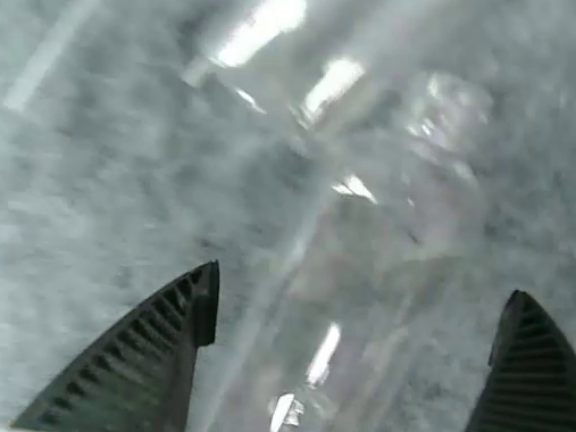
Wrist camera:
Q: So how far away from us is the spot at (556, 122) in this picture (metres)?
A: By my estimate, the spot at (556, 122) is 0.13 m from the camera.
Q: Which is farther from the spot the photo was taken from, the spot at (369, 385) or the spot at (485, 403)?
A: Of the spot at (369, 385) and the spot at (485, 403), the one farther from the camera is the spot at (369, 385).
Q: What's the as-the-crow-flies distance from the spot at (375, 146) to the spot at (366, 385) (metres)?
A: A string stretched from the spot at (375, 146) to the spot at (366, 385) would measure 0.07 m.
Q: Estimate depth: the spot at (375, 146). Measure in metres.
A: The estimated depth of the spot at (375, 146) from the camera is 0.14 m.
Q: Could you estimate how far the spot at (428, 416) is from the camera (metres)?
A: The camera sees the spot at (428, 416) at a depth of 0.15 m.
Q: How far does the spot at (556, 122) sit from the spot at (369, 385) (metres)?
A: Taking depth into account, the spot at (369, 385) and the spot at (556, 122) are 0.09 m apart.
